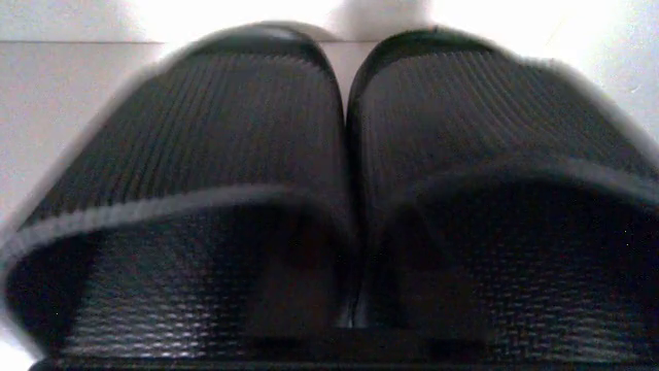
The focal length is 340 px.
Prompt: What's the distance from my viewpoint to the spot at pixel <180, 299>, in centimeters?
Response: 9.0

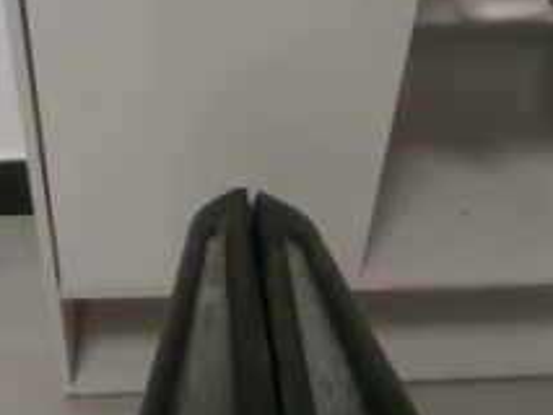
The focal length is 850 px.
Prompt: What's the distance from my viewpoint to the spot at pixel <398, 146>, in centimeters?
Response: 96.9

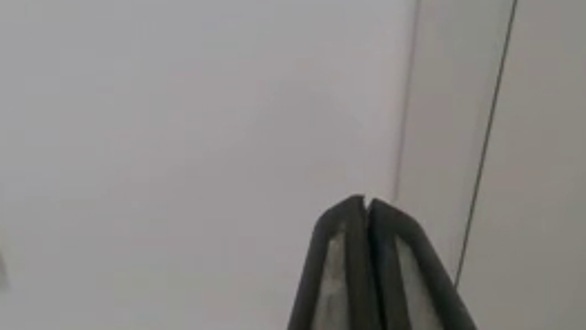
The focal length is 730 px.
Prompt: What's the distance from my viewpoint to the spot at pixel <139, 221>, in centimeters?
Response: 108.5

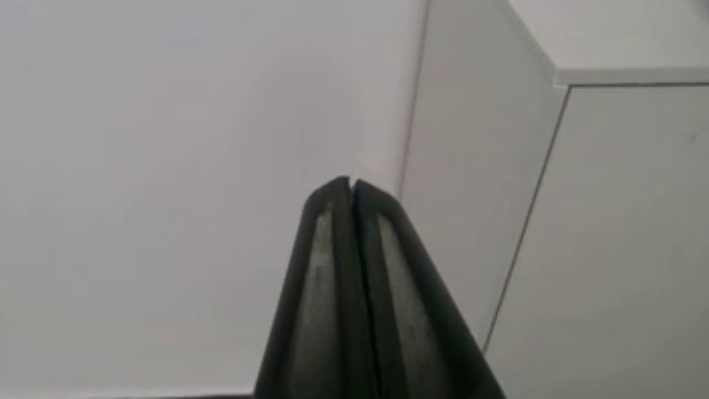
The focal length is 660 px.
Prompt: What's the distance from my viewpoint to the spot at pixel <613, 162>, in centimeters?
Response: 44.7

